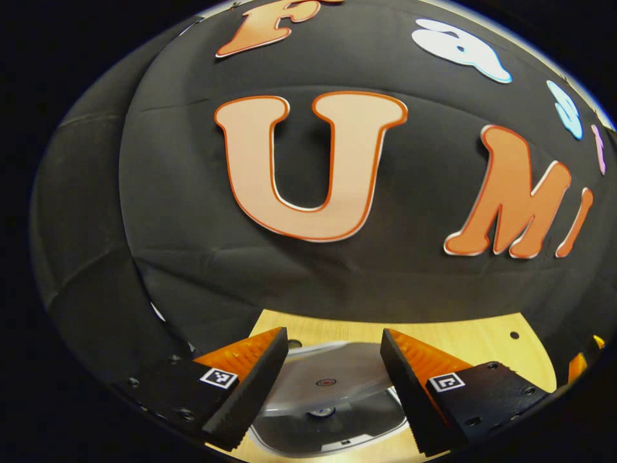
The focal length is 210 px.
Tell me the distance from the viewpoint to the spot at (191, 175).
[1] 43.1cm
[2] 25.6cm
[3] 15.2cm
1
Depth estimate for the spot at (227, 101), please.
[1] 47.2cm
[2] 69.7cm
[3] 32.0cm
3
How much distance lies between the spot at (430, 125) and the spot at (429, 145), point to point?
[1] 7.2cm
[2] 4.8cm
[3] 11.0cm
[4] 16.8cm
2
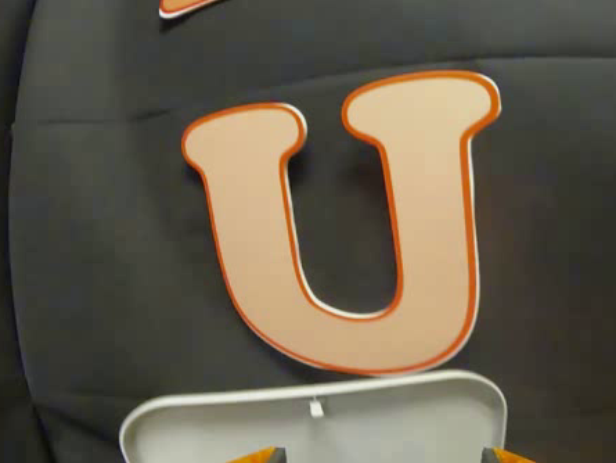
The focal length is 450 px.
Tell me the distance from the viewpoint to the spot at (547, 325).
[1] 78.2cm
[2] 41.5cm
2
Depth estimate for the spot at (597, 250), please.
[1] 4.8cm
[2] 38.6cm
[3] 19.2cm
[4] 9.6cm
2
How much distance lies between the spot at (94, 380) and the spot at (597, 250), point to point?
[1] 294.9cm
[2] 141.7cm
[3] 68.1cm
3
